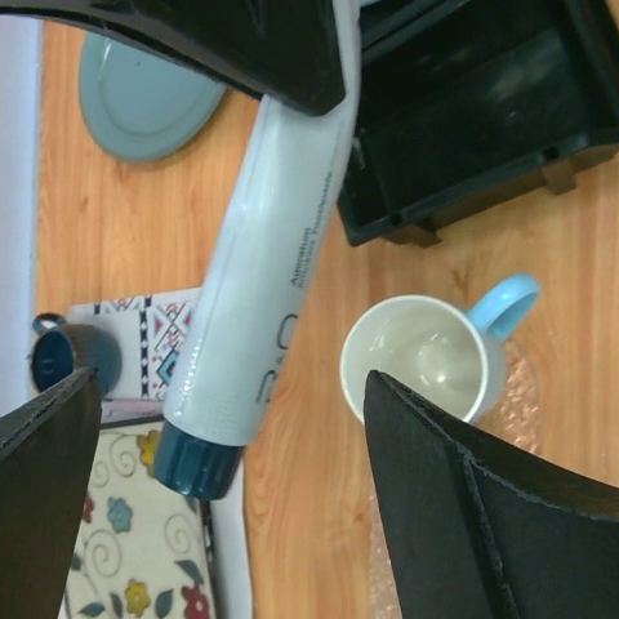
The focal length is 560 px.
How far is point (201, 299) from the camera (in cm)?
16.5
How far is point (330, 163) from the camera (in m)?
0.17
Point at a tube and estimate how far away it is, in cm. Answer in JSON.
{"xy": [228, 368], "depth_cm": 15.8}
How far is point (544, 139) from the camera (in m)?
0.36
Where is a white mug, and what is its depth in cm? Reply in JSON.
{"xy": [433, 344], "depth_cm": 37.5}
